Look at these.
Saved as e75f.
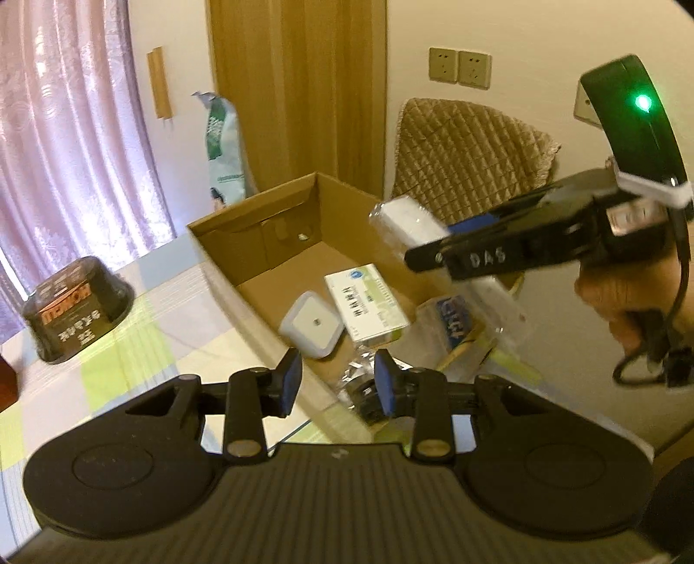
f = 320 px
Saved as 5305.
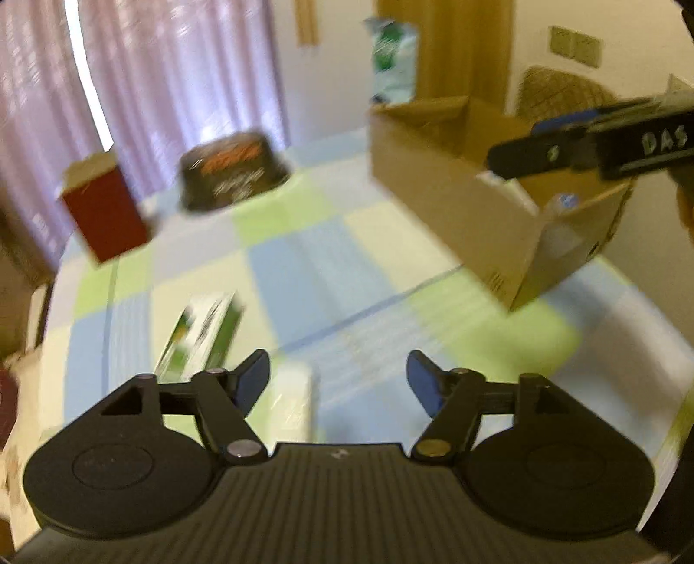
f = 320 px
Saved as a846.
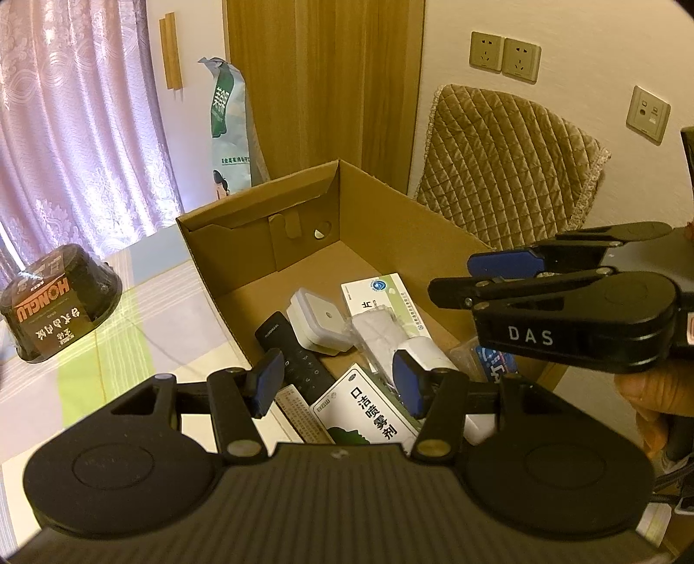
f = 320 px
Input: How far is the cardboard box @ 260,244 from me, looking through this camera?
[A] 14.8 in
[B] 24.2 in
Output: A
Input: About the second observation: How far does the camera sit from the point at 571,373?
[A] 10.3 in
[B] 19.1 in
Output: A
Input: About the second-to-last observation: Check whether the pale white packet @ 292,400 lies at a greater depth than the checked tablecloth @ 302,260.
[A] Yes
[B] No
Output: B
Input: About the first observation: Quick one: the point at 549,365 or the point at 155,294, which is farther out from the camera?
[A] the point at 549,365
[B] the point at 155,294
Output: A
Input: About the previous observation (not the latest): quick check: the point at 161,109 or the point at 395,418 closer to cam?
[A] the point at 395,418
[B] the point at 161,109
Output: A
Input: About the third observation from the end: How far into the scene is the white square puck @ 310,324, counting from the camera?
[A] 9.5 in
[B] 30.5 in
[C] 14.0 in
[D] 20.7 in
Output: C
